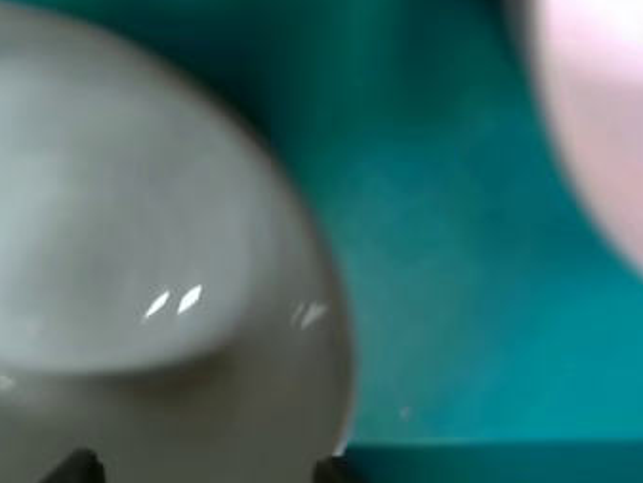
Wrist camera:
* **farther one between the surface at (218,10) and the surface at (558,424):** The surface at (558,424).
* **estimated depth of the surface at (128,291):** 5.5 inches.
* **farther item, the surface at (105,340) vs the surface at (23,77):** The surface at (105,340).
